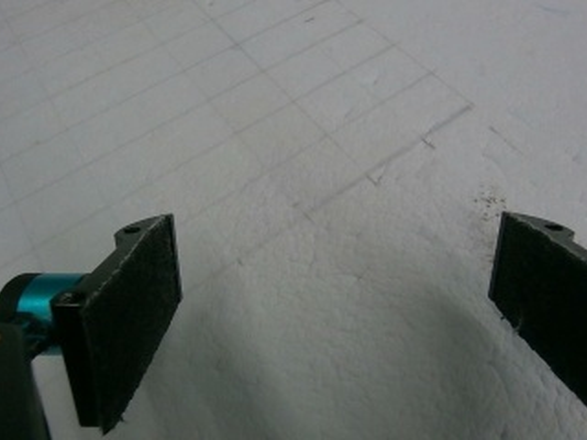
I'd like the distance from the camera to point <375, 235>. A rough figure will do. Looks like 0.11 m.
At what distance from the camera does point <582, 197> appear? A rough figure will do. Around 0.12 m.
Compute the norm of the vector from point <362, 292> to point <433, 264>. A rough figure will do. Roughly 0.02 m.
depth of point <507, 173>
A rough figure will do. It's about 0.12 m away.
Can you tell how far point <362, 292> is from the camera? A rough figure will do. The camera is 0.11 m from point <362, 292>.
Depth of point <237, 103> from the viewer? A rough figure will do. Roughly 0.14 m from the viewpoint.
